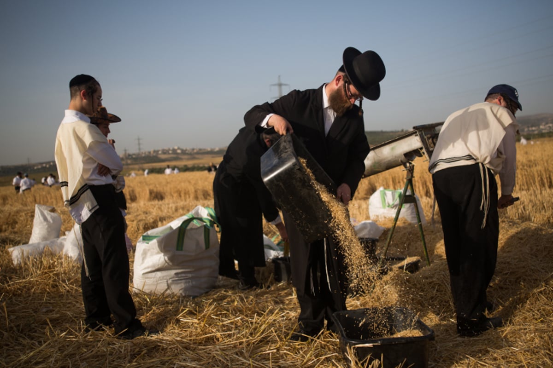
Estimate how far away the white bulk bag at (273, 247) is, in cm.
496.5
